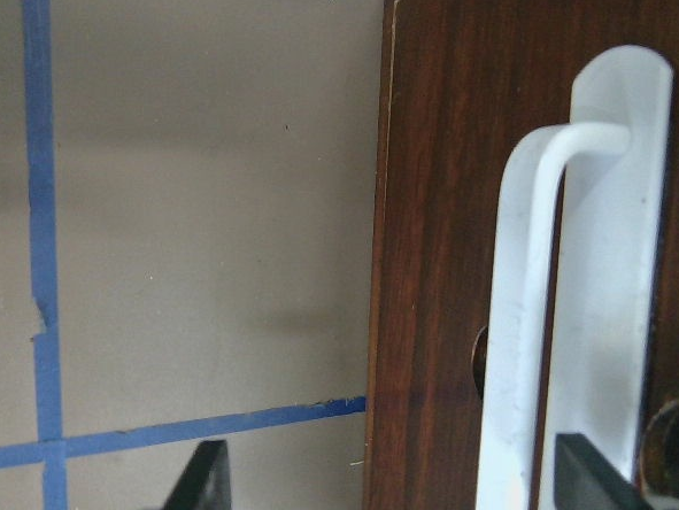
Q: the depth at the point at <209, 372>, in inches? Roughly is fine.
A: Approx. 11 in
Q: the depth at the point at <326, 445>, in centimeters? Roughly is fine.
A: Approx. 30 cm
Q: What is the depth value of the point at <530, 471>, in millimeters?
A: Approx. 134 mm
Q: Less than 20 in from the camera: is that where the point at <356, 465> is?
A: Yes
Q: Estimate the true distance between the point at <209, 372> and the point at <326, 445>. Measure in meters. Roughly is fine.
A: Approx. 0.08 m
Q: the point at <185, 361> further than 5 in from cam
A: Yes
